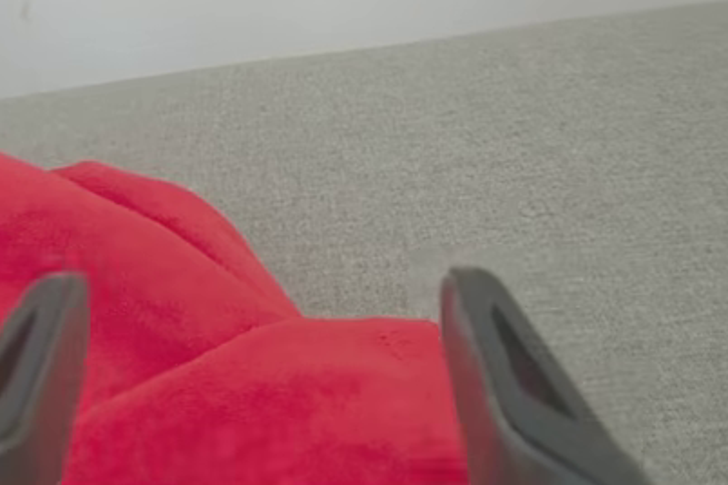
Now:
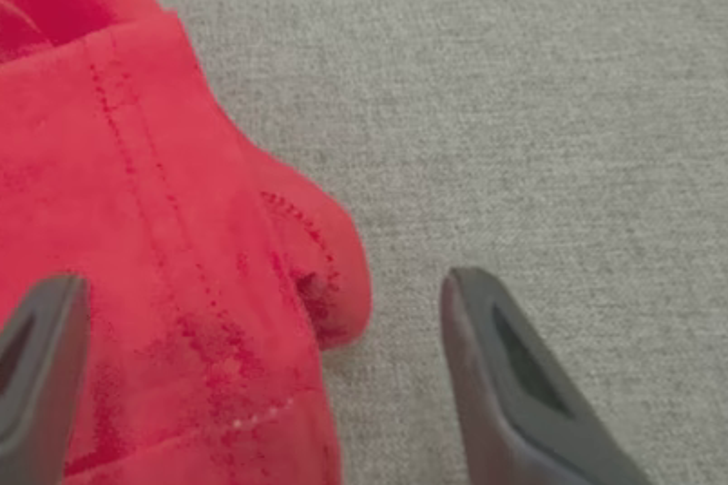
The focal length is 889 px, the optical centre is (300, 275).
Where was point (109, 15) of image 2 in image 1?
[256, 321]
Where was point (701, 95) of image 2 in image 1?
out of view
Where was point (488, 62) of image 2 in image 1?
[580, 330]
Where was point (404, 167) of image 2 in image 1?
hidden
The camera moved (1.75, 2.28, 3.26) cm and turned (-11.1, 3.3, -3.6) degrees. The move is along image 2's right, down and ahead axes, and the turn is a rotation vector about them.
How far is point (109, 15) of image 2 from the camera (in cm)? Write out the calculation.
Same point in image 1: (256, 321)
Lens distortion: small
Corrected for the turn = (256, 321) rotated by (11.1, -3.3, 3.6) degrees = (206, 143)
Shift in y = 143 - 15 = 128 px
Pixels from centre = 143 - 275 = -132 px
Depth = (focal length * move down - pixels from centre * move ahead) / shift = (889 * 2.28 - (-132) * 3.26) / 128 = (2026.92 - (-430.32)) / 128 = 2457.24 / 128 = 19.2 cm
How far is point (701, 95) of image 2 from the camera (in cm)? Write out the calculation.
Same point in image 1: out of view, so can't triangulate
Depth by eye ≈ 20.2 cm
